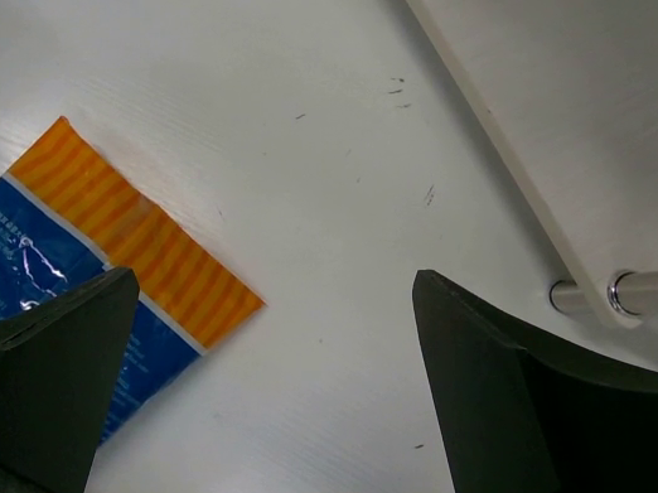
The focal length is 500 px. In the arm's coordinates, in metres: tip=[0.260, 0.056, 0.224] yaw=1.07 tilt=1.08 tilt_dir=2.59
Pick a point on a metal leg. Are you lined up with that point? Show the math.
Metal leg: at (649, 294)
Spot straight below the gripper: (259, 303)
Offset right in the picture ≈ 0.225 m
Offset up in the picture ≈ 0.003 m
Picture right, in the arm's axes = (cos(yaw), sin(yaw)) = (cos(1.07), sin(1.07)) = (0.480, 0.877)
Picture up, in the arm's axes = (-sin(yaw), cos(yaw)) = (-0.877, 0.480)
Move = offset right × picture right + offset up × picture up = 0.225 × (0.480, 0.877) + 0.003 × (-0.877, 0.480) = (0.105, 0.199) m
New position = tip + move = (0.260, 0.056) + (0.105, 0.199) = (0.365, 0.255) m
Length of the move = √(0.105² + 0.199²) = 0.225 m
Lined up (within 0.02 m)? 0.225 ≥ 0.02, so no
